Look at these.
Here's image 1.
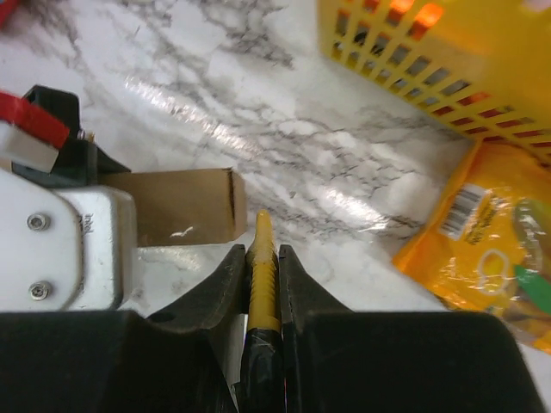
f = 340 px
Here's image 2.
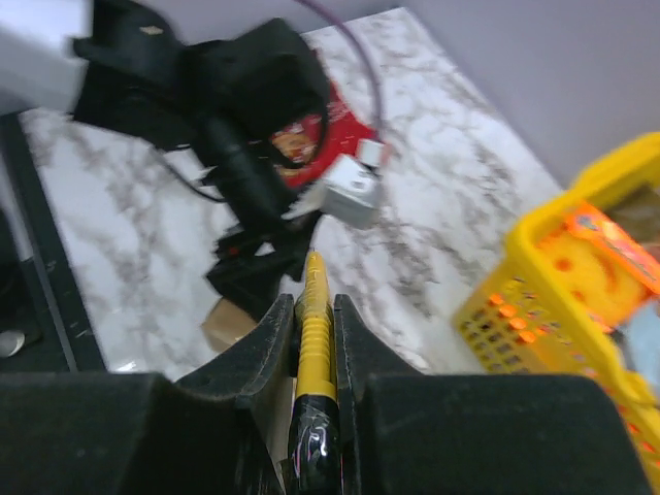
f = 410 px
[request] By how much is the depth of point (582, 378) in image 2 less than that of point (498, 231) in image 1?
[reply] 22.6 cm
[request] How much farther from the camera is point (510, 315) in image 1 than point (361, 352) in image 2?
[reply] 17.6 cm
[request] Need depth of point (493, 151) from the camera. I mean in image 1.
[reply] Roughly 26.6 cm
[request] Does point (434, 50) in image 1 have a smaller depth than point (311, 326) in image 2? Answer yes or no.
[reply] No
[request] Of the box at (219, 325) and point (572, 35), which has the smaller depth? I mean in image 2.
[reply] The box at (219, 325)
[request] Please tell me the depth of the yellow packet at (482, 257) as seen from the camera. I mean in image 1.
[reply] Roughly 26.3 cm
